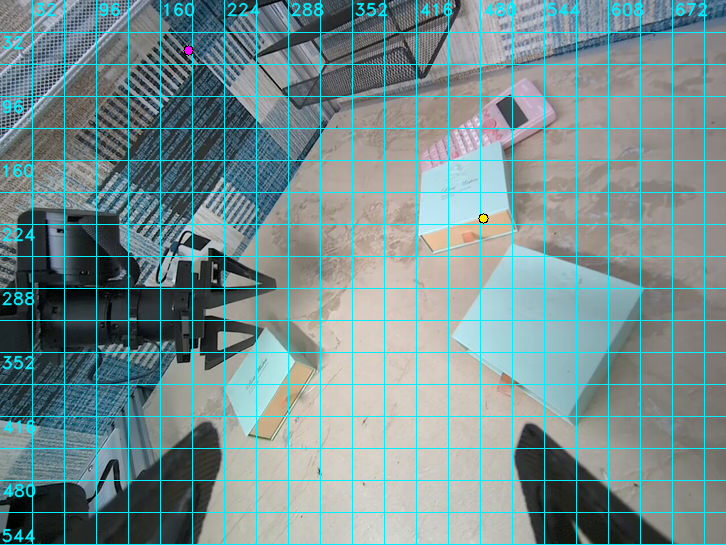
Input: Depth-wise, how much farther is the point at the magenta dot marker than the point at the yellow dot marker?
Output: 283 millimeters
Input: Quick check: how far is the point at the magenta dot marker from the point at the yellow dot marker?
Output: 629 millimeters
